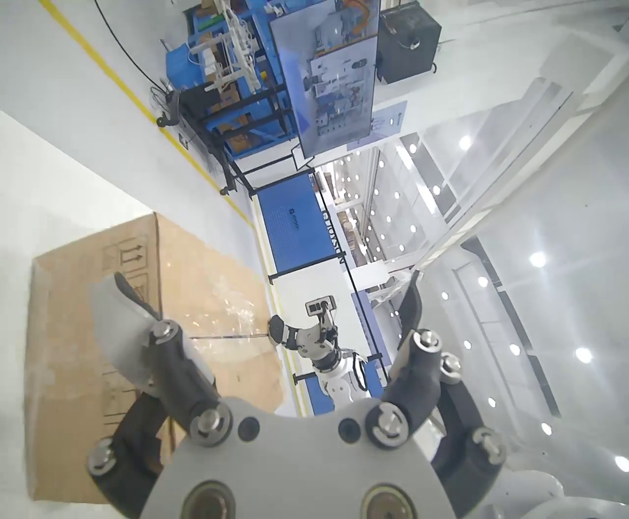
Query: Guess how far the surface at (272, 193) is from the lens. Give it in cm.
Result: 390.8 cm
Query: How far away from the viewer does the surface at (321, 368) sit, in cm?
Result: 49.2 cm
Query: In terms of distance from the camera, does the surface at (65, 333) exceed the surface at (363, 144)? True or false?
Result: false
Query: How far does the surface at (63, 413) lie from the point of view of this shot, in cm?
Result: 17.7 cm
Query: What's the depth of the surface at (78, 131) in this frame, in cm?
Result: 105.1 cm
